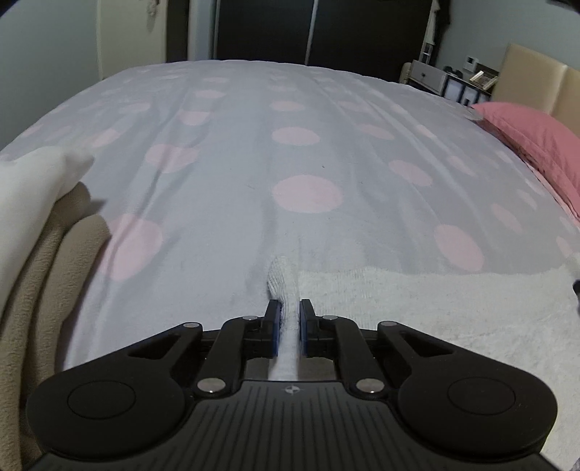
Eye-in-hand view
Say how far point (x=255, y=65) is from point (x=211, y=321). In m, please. 0.977m.
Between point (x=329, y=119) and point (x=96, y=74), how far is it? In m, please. 2.218m.
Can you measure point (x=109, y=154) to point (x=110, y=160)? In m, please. 0.022m.
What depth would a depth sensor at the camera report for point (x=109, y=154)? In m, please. 0.310m.
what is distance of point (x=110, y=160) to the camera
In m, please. 0.299m.
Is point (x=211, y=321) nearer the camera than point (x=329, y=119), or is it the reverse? Point (x=211, y=321).
